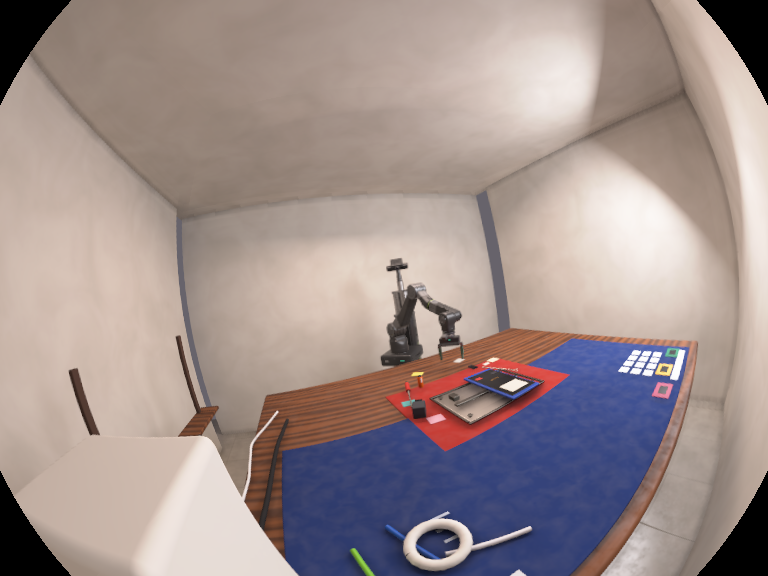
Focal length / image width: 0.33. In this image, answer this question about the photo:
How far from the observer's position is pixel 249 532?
0.18 metres

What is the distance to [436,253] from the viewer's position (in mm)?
2907

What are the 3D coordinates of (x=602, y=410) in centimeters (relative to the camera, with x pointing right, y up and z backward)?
(70.4, -39.5, -54.4)

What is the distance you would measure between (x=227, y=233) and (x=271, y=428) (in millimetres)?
1995

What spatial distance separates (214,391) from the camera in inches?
79.62

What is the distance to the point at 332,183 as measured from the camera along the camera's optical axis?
2.21 meters

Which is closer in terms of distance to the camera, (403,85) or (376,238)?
(403,85)

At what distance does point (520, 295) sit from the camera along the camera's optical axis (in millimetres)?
2675

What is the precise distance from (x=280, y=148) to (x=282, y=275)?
1.24m

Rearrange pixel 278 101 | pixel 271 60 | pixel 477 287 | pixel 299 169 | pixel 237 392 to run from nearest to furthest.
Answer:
pixel 271 60, pixel 278 101, pixel 299 169, pixel 237 392, pixel 477 287

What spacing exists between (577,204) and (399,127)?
171.4 centimetres

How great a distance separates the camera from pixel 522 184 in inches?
91.95

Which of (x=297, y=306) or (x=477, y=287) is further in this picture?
(x=477, y=287)

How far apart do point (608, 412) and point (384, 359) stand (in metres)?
1.56

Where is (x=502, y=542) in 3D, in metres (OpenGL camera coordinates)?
(0.222, -0.477, -0.271)

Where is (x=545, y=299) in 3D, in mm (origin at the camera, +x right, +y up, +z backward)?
(1707, -122, -2337)

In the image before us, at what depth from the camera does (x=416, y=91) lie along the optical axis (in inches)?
43.23

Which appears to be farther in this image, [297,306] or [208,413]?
[297,306]

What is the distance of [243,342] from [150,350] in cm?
106.9

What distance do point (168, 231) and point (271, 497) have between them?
2.12 metres

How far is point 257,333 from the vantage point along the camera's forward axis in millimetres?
2222

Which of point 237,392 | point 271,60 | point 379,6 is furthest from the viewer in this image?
point 237,392

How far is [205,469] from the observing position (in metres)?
0.17
